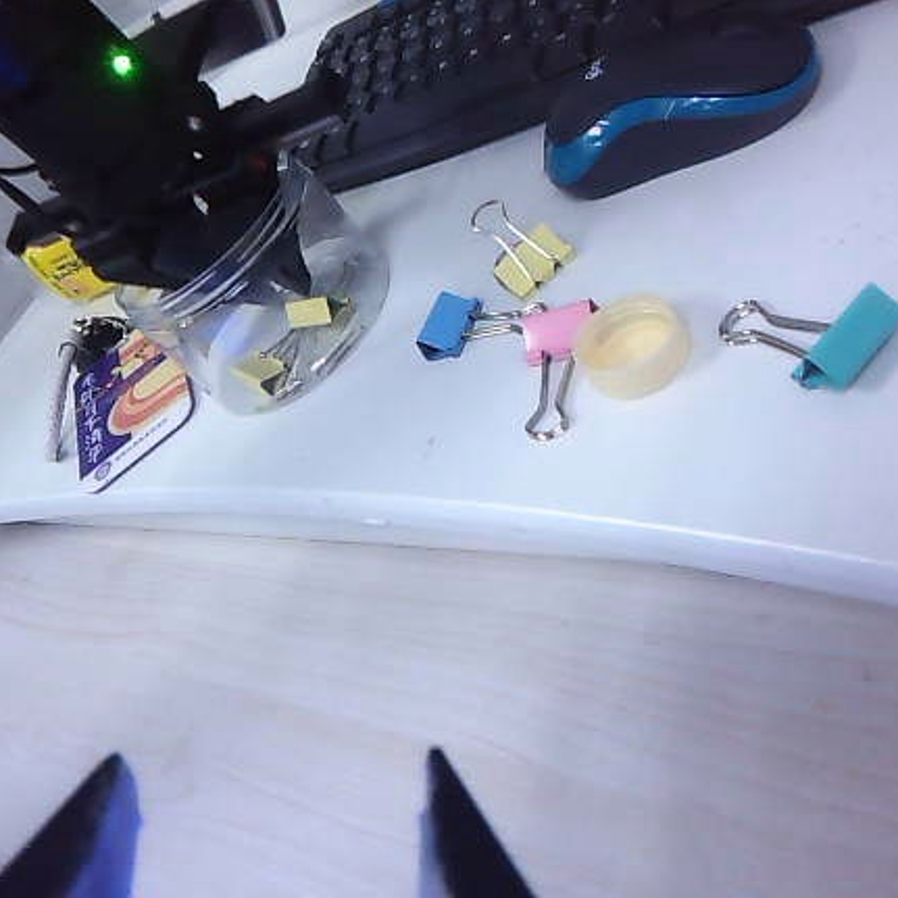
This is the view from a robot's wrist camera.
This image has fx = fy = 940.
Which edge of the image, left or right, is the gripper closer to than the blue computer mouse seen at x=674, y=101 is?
left

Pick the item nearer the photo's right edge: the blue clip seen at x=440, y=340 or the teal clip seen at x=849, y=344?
the teal clip

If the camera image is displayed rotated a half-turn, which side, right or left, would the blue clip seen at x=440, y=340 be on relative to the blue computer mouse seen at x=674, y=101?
right

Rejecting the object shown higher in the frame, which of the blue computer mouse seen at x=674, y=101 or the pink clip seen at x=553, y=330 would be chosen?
the pink clip

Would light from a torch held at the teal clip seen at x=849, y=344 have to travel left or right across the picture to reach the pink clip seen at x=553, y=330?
left

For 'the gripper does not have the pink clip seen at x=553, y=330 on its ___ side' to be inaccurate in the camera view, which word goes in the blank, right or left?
right

